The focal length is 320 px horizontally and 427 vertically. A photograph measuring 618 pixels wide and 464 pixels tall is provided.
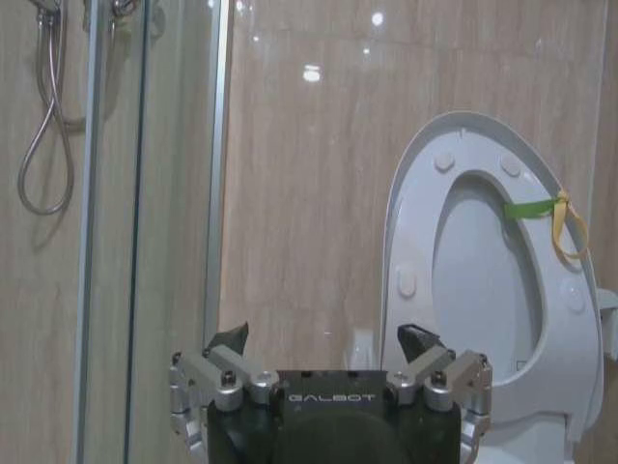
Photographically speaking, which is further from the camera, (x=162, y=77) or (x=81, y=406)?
(x=162, y=77)

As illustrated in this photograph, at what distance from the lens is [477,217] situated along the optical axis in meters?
0.646

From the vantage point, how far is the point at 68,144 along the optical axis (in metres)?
0.889

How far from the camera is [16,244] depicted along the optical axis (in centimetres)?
88.7

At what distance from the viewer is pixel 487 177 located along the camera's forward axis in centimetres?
63.1

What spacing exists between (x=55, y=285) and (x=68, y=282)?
0.034 metres

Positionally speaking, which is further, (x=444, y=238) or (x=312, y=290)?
(x=312, y=290)

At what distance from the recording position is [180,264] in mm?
694

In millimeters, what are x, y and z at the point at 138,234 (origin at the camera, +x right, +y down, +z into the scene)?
(-253, 1, 465)

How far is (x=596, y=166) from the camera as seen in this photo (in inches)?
35.17

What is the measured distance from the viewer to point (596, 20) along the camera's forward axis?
0.891m

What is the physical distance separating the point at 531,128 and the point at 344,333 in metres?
0.706

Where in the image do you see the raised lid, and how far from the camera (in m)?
(482, 280), 0.628 m

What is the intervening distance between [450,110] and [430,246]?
1.525 feet

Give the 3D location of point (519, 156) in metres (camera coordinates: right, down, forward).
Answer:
(0.437, -0.121, 0.645)

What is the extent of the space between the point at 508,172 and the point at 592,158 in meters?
0.513

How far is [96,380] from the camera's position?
41.7cm

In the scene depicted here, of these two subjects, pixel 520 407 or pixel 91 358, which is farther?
pixel 520 407
